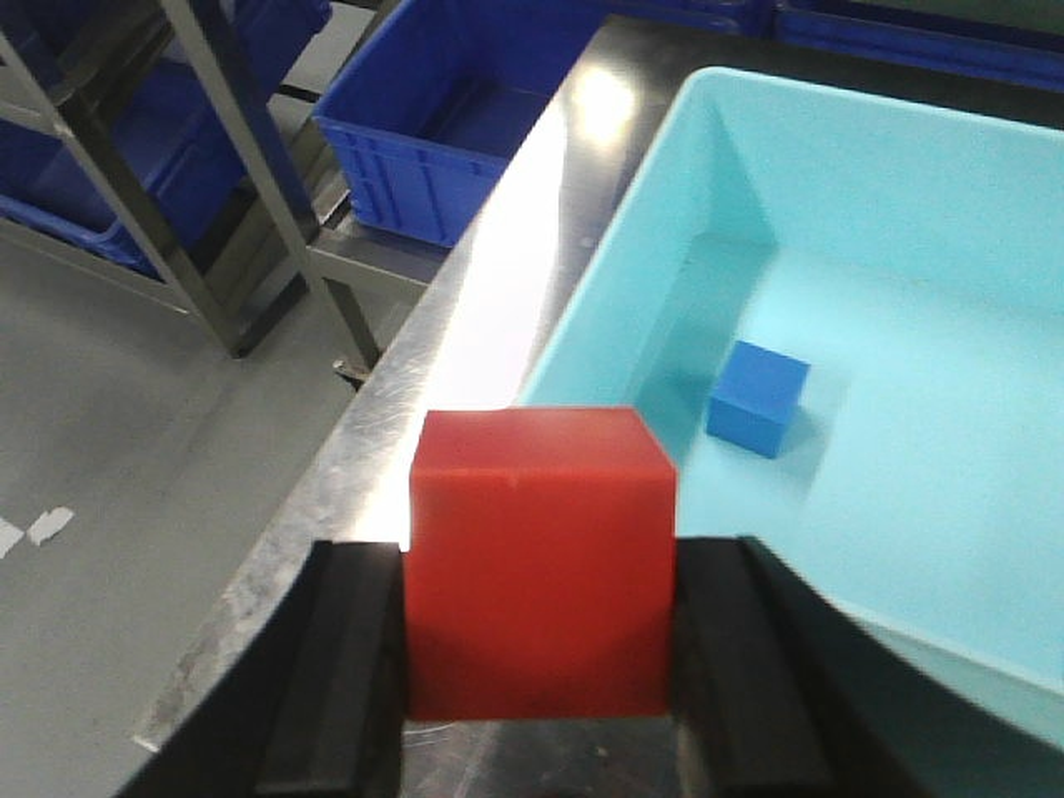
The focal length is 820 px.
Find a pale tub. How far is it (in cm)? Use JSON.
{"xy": [657, 250], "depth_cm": 39.9}
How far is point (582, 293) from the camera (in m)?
0.32
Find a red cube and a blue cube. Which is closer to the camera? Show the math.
Red cube: pixel (541, 557), depth ~ 10.2 cm
Blue cube: pixel (760, 398), depth ~ 35.8 cm
Comparison: 10.2 < 35.8
Answer: red cube
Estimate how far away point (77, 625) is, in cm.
111.9
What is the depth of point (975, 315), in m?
0.41
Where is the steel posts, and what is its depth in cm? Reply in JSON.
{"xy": [261, 167], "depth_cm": 89.4}
